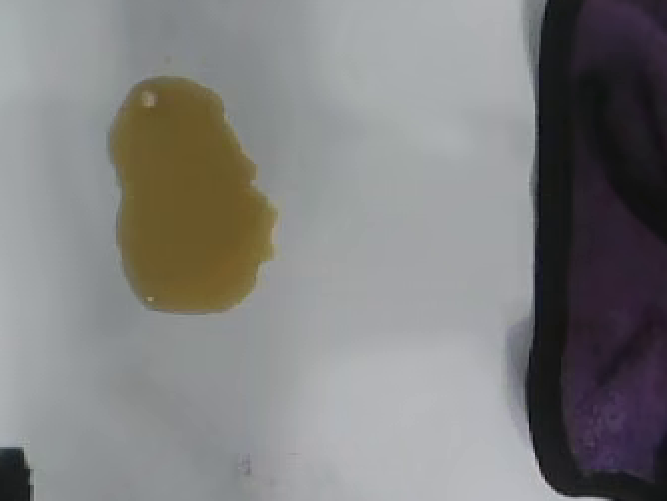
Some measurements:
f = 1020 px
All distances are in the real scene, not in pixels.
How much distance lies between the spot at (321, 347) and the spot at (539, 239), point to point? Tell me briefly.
Looks like 7.1 cm.

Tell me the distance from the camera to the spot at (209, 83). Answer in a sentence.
Its depth is about 31.0 cm.

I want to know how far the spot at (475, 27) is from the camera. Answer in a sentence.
Its depth is about 28.6 cm.

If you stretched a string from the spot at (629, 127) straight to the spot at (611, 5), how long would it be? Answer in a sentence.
That's roughly 3.3 cm.

